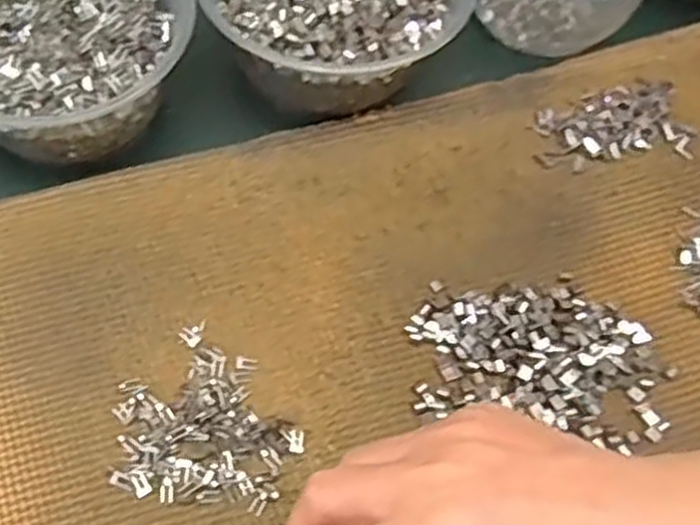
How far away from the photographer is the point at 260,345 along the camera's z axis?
0.358m

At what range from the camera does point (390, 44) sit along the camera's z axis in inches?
16.21

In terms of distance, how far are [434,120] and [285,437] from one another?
0.196 meters

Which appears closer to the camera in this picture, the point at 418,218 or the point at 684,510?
the point at 684,510

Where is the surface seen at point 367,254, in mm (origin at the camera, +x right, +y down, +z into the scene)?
(7, -3, 392)

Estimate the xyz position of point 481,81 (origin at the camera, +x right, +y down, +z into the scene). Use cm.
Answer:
(6.7, -9.4, 46.2)

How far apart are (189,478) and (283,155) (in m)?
0.178

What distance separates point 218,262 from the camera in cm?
38.0

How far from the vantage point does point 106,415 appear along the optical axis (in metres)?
0.328

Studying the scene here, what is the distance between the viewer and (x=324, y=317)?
371mm

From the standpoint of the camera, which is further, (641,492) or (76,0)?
(76,0)

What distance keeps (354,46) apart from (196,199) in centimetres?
10.6

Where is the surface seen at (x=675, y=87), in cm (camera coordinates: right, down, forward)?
(16.4, -8.7, 46.2)

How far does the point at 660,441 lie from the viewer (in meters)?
0.356

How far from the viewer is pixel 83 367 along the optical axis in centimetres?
34.0

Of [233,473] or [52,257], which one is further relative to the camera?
[52,257]

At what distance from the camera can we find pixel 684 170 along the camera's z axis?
0.440 meters

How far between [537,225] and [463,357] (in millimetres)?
87

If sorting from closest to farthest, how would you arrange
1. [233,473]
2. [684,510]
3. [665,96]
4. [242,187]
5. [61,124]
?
[684,510] → [233,473] → [61,124] → [242,187] → [665,96]

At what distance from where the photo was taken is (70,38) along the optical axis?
38.7cm

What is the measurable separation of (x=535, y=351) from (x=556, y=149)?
0.122 metres

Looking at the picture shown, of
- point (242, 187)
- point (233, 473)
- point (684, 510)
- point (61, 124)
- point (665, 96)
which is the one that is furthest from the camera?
point (665, 96)

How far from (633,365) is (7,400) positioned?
28.2cm
